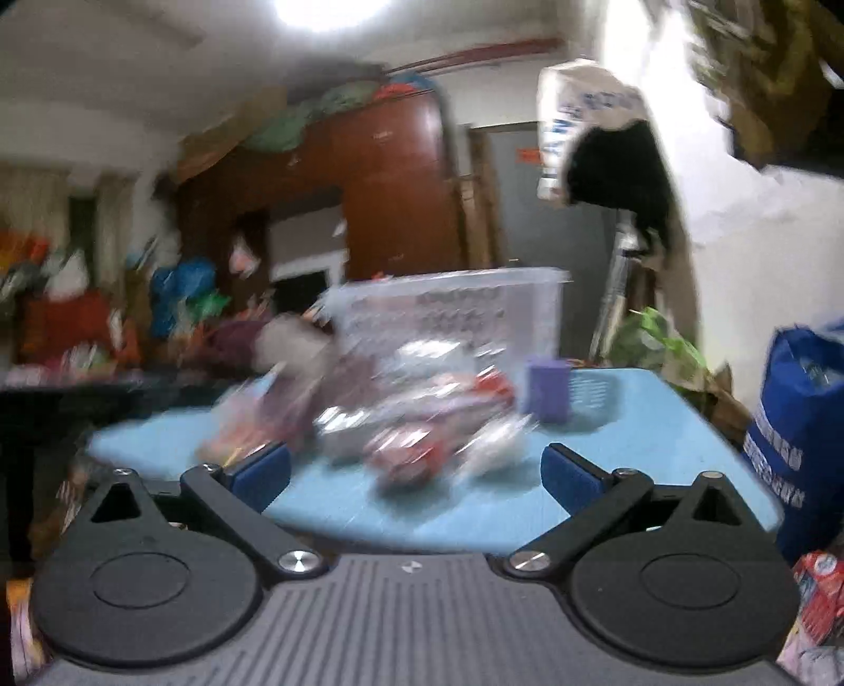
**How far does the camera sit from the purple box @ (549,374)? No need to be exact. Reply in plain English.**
Relative to the camera, the purple box @ (549,374) sits at a depth of 0.3 metres.

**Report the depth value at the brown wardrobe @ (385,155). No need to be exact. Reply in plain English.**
The camera sees the brown wardrobe @ (385,155) at a depth of 2.5 metres.

